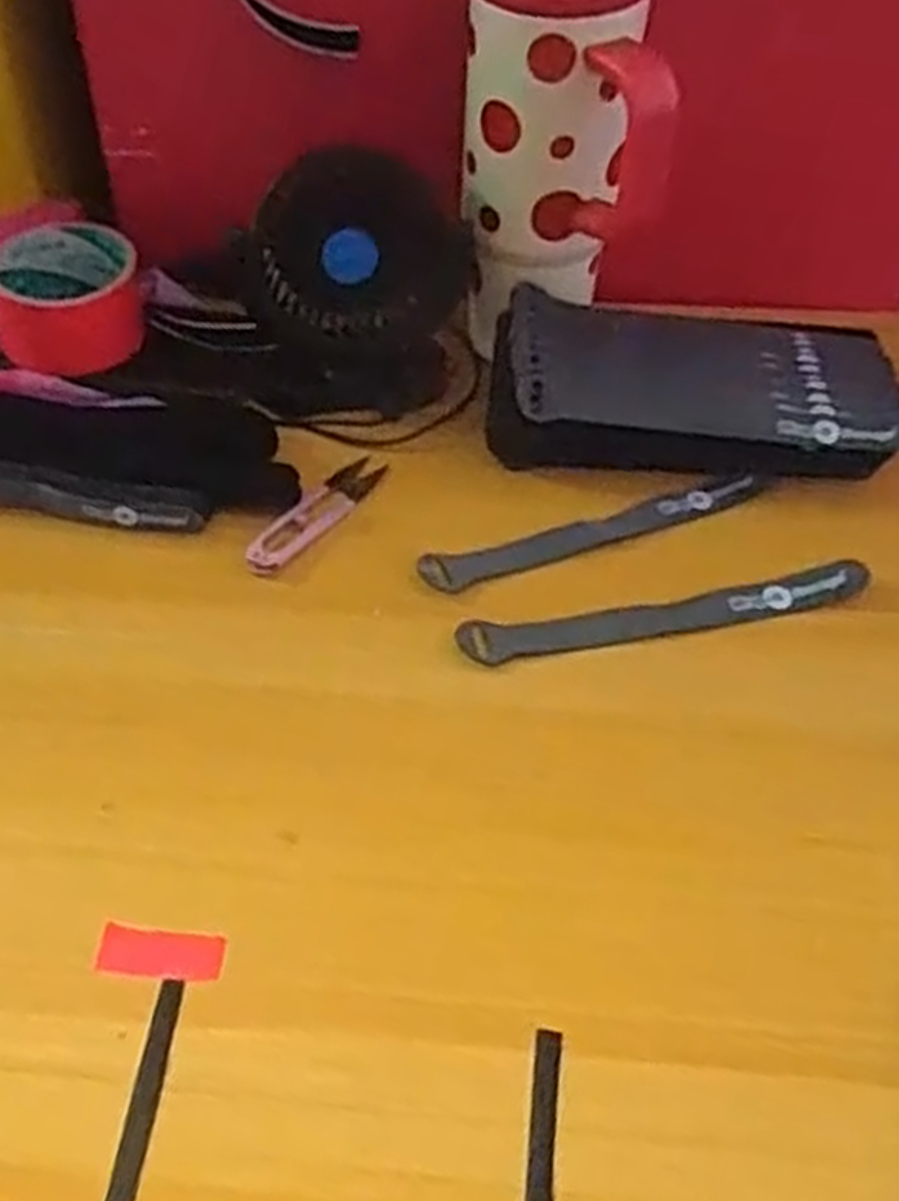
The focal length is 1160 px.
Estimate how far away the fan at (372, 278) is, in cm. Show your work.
Edges: (350, 143), (350, 409)
Physical size ≈ 14.5 cm
Apparent size = 409 - 143 = 266 px
Distance from the camera = focal length * physical size / apparent size = 1160 * 14.5 / 266 = 63.2 cm
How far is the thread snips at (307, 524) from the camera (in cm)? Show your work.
Edges: (253, 572), (382, 464)
Physical size ≈ 8.7 cm
Apparent size = sqrt((382 - 253)^2 + (572 - 464)^2) = 168 px
Distance from the camera = focal length * physical size / apparent size = 1160 * 8.7 / 168 = 60.1 cm
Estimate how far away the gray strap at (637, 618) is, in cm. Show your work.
Edges: (457, 647), (871, 579)
Physical size ≈ 19.7 cm
Apparent size = sqrt((871 - 457)^2 + (647 - 579)^2) = 420 px
Distance from the camera = focal length * physical size / apparent size = 1160 * 19.7 / 420 = 54.4 cm
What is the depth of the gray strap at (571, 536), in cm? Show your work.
Edges: (421, 579), (765, 491)
Physical size ≈ 17.9 cm
Apparent size = sqrt((765 - 421)^2 + (579 - 491)^2) = 355 px
Distance from the camera = focal length * physical size / apparent size = 1160 * 17.9 / 355 = 58.5 cm
